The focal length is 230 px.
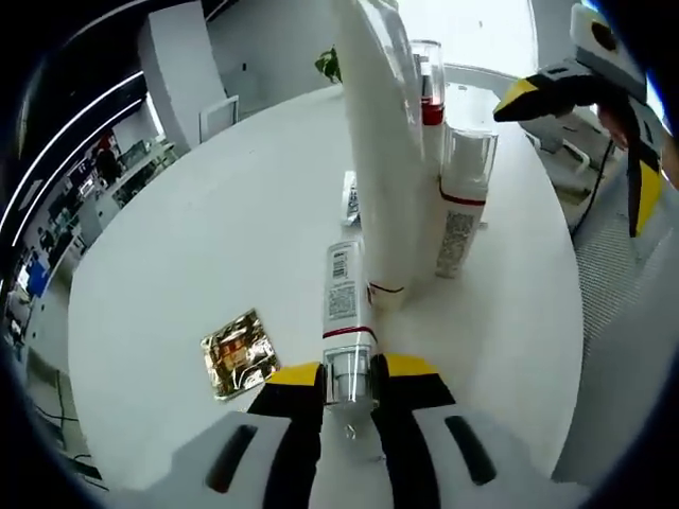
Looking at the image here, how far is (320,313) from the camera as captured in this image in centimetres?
16.8

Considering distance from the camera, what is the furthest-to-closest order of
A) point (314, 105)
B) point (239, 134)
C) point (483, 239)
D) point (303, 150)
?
point (314, 105)
point (239, 134)
point (303, 150)
point (483, 239)

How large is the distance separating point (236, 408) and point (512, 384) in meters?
0.20

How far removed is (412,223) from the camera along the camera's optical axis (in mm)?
100

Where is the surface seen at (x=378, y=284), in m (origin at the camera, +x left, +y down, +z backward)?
(-0.021, 0.019, -0.137)

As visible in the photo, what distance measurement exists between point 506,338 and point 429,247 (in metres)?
0.10

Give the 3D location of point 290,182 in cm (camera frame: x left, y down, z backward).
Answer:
(8.0, -10.4, -31.1)

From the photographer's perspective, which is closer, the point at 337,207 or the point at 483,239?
the point at 483,239

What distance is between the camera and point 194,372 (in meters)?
0.14

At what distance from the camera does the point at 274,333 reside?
16.1 cm

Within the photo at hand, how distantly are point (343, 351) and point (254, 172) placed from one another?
1.198 ft

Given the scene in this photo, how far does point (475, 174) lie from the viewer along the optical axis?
9.7cm

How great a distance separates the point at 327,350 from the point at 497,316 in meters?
0.13

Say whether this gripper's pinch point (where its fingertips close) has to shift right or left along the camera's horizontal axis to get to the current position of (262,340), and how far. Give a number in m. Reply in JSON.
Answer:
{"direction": "left", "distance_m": 0.062}

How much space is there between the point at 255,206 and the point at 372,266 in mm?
223

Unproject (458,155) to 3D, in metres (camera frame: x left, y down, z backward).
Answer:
(-0.057, -0.049, -0.095)

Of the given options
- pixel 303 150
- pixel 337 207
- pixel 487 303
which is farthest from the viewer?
pixel 303 150

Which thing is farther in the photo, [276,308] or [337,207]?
[337,207]

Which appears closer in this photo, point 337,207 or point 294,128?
point 337,207

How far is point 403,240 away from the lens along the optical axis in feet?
0.34

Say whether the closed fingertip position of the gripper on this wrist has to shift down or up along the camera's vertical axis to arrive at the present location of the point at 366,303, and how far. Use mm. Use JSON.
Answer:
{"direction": "up", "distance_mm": 20}

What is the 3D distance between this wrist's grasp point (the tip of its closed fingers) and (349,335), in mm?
13

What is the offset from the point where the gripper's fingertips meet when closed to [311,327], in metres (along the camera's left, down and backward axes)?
(0.023, 0.005, -0.037)

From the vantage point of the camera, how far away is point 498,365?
0.379ft

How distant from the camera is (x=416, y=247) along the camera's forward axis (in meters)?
0.12

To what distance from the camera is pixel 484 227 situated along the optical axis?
200mm

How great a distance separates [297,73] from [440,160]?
2.85m
